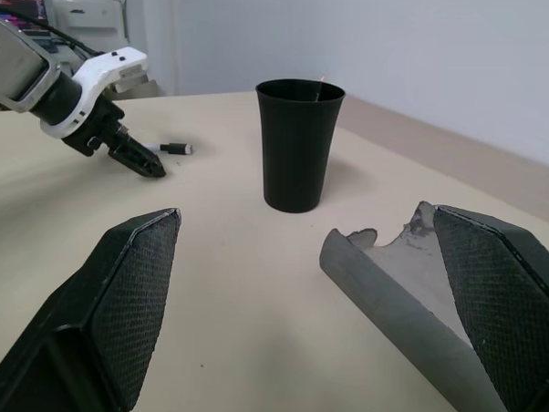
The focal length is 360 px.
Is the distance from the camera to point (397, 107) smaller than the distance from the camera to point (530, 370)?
no
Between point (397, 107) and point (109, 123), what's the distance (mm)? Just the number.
545
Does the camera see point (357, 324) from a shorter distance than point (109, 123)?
yes
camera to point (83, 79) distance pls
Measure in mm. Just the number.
354
